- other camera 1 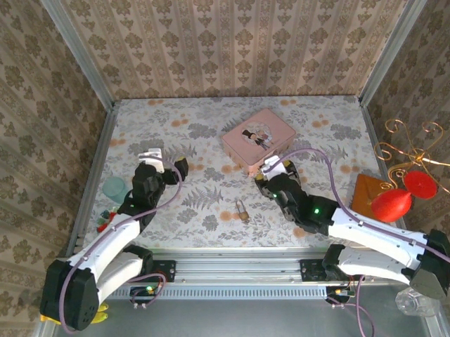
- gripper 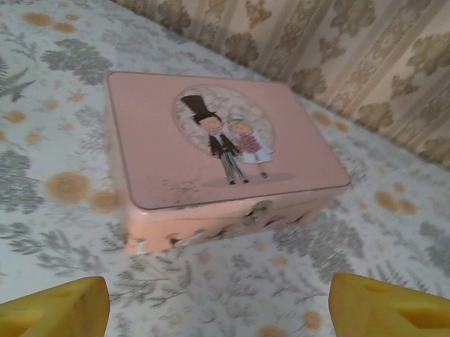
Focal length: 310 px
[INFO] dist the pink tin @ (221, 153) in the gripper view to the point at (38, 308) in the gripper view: 0.244m.
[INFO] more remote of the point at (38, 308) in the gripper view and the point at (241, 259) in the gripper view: The point at (241, 259) in the gripper view.
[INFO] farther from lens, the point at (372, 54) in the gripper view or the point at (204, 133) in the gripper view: The point at (372, 54) in the gripper view.
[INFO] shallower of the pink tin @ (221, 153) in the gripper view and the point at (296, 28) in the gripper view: The pink tin @ (221, 153) in the gripper view.
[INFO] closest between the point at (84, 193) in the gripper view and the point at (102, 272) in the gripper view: The point at (102, 272) in the gripper view.
